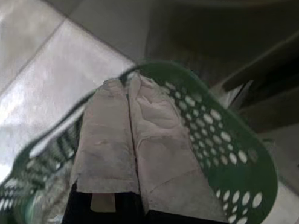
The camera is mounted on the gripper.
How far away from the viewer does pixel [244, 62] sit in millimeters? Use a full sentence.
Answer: Seen from the camera, pixel [244, 62] lies at a depth of 607 mm.
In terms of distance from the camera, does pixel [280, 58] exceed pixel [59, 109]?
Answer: no
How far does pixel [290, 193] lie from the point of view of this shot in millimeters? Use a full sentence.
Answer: The distance between the lens and pixel [290, 193] is 891 mm.
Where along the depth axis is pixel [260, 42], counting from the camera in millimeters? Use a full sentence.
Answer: The scene depth at pixel [260, 42] is 541 mm.
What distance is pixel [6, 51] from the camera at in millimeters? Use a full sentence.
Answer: Pixel [6, 51] sits 814 mm from the camera.
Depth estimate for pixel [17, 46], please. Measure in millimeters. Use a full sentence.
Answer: The range from the camera to pixel [17, 46] is 819 mm.
